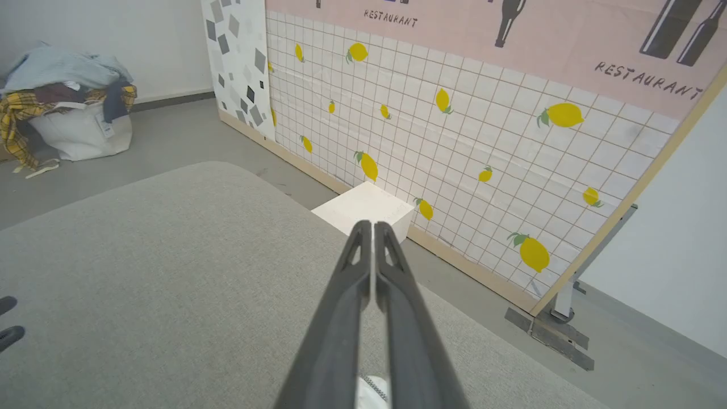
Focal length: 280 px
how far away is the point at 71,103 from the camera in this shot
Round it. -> Around 1.04 meters
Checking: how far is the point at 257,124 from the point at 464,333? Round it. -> Around 1.35 meters
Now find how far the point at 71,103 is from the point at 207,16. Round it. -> Around 0.68 meters
